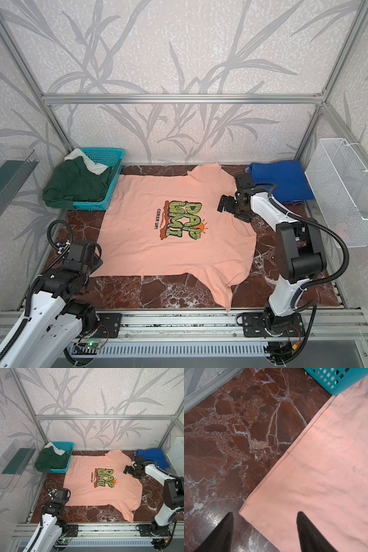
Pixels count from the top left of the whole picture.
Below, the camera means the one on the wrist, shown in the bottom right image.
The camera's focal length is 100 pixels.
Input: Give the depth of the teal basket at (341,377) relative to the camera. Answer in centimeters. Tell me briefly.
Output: Relative to the camera, the teal basket at (341,377) sits at a depth of 21.4 centimeters.
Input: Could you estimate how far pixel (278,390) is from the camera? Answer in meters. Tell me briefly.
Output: In this image, the depth of pixel (278,390) is roughly 0.227 meters.
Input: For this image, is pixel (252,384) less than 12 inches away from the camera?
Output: Yes.
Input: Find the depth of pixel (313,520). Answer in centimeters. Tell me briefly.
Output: Looking through the camera, pixel (313,520) is about 18.7 centimeters away.
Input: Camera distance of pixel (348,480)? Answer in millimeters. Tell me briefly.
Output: Pixel (348,480) has a depth from the camera of 218 millimeters.
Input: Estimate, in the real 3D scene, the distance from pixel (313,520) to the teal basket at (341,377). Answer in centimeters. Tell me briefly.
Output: The teal basket at (341,377) lies at a distance from pixel (313,520) of about 25.7 centimeters.
